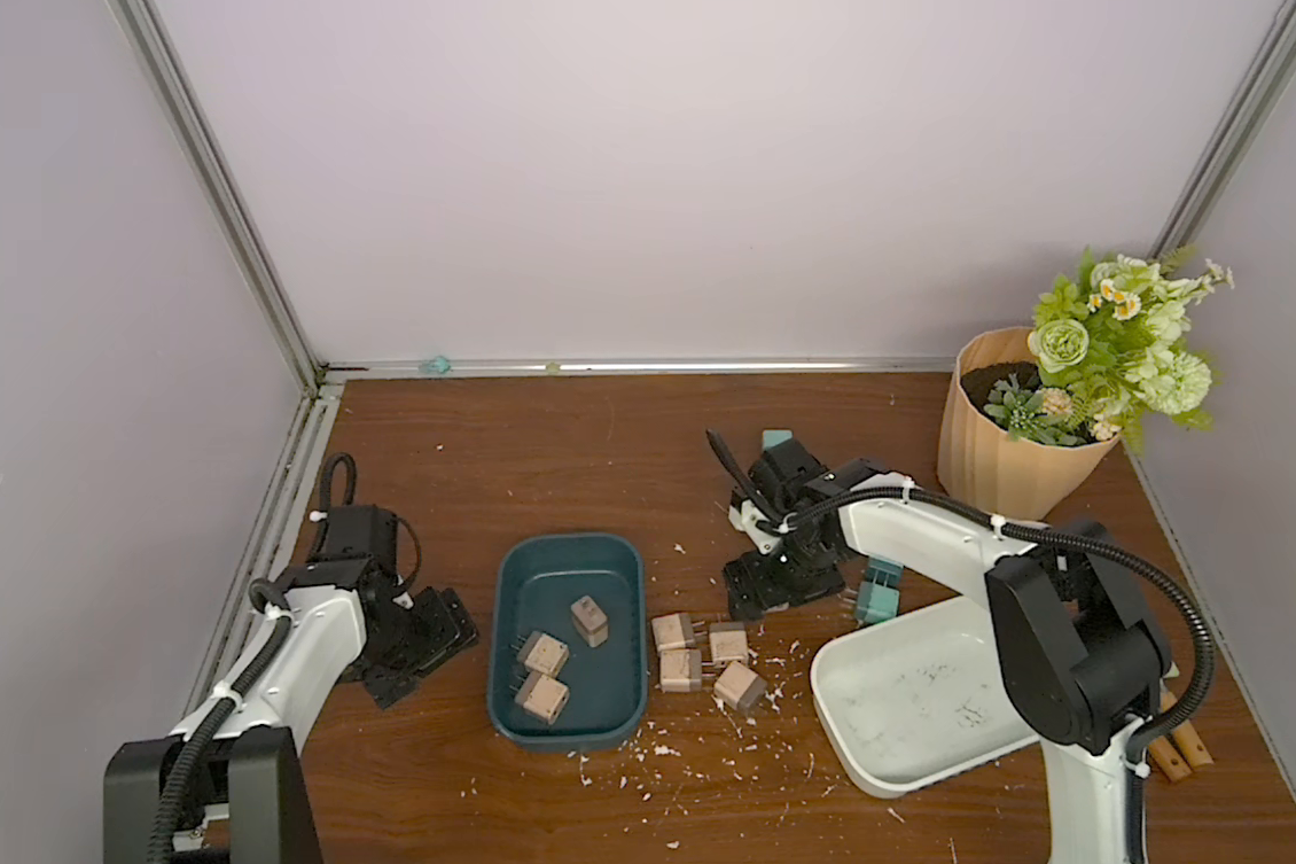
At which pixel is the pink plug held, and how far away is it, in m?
(543, 651), 0.916 m
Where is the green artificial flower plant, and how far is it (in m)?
(1107, 344), 0.871 m
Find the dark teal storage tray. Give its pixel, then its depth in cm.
(540, 578), 99.5 cm
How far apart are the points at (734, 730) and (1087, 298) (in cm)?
58.4
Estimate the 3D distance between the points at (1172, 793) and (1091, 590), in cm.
42.7
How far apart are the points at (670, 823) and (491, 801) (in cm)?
18.4
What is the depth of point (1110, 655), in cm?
54.4
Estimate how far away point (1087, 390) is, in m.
0.854
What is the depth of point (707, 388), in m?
1.233
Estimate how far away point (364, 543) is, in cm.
72.2
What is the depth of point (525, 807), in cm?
84.4
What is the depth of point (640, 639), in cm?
89.0
